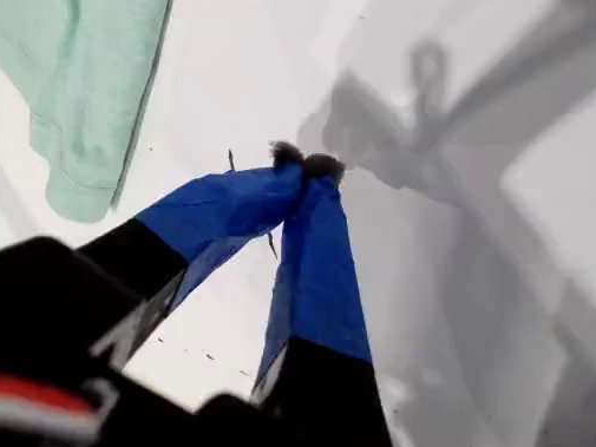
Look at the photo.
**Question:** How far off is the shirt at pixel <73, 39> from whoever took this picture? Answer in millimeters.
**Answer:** about 255 mm

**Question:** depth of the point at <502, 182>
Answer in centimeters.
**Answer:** about 14.3 cm

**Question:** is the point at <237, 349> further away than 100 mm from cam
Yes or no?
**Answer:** yes

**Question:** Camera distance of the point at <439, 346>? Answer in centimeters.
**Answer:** about 17.0 cm

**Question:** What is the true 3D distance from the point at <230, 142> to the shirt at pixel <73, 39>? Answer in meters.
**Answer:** about 0.101 m

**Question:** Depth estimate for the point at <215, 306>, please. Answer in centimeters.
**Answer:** about 24.4 cm

